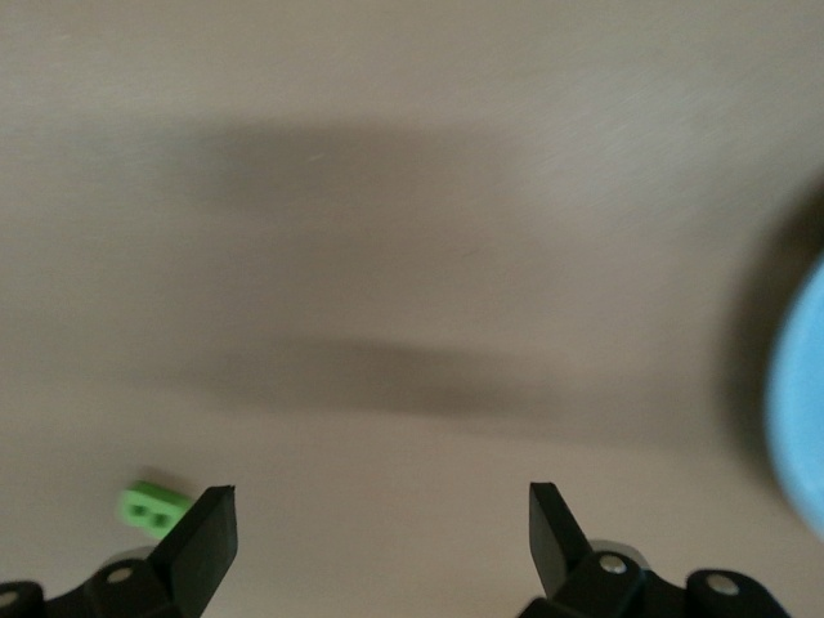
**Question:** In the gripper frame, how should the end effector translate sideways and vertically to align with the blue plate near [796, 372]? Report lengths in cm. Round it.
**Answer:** 16 centimetres to the right / 3 centimetres up.

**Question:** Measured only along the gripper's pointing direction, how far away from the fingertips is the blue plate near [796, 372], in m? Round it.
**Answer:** 0.03 metres.

